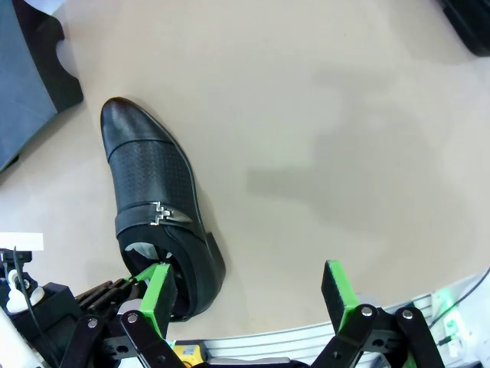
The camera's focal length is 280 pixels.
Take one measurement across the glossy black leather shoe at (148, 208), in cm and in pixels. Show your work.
Real size ≈ 9.5 cm
Endpoints: (115, 220), (195, 192)
Size in pixels = sqrt((195 - 115)^2 + (220 - 192)^2) = 85 px
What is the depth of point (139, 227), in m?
0.26
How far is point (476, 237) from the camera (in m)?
0.27
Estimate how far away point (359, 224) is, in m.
0.30
